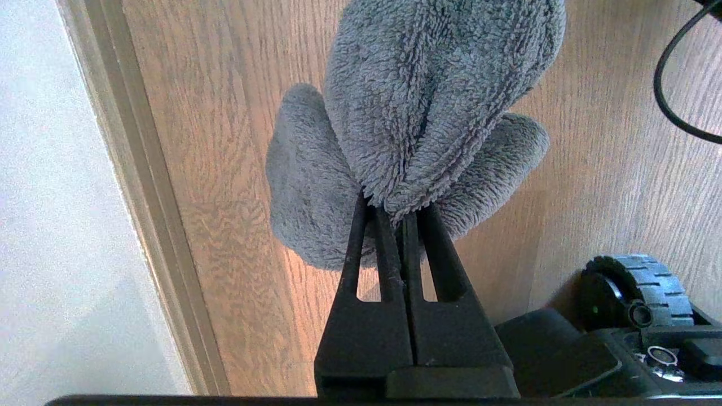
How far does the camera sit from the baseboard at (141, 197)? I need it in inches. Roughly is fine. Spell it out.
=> Seventeen inches
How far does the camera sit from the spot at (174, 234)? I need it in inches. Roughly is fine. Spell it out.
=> Nineteen inches
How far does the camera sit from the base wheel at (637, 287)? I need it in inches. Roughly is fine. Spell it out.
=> Sixteen inches
